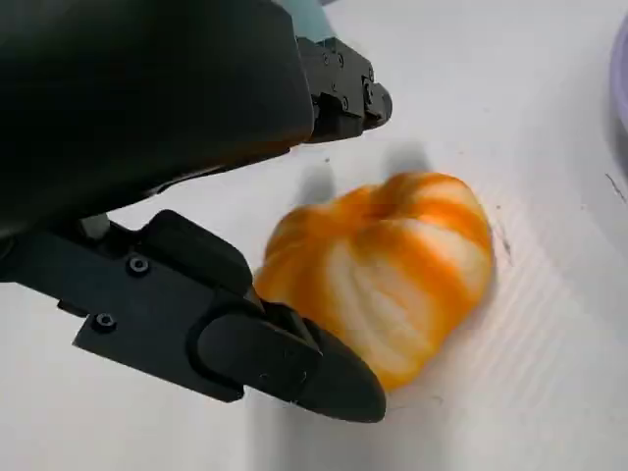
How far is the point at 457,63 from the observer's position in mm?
230

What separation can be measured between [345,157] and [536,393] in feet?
0.54

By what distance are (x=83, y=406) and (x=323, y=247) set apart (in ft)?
0.76

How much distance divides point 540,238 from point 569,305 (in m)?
0.03

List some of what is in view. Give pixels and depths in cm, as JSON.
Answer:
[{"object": "bread", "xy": [392, 265], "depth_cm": 13.1}]

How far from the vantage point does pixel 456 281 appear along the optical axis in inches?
5.18

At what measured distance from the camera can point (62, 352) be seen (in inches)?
12.33

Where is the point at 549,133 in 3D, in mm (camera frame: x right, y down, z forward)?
(105, -47, 174)

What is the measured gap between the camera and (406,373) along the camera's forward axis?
0.423ft

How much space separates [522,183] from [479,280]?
2.38 inches

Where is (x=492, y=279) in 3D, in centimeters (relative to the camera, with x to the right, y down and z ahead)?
(7.0, 1.7, 15.6)

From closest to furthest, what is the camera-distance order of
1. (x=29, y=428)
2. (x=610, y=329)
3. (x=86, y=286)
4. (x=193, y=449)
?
(x=86, y=286), (x=610, y=329), (x=193, y=449), (x=29, y=428)

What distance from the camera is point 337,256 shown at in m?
0.14

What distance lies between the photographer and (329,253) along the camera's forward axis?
0.14 metres

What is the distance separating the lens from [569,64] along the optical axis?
0.19m

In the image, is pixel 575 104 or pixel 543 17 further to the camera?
pixel 543 17

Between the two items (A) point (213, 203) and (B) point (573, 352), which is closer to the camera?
(B) point (573, 352)

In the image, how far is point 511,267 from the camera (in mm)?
154
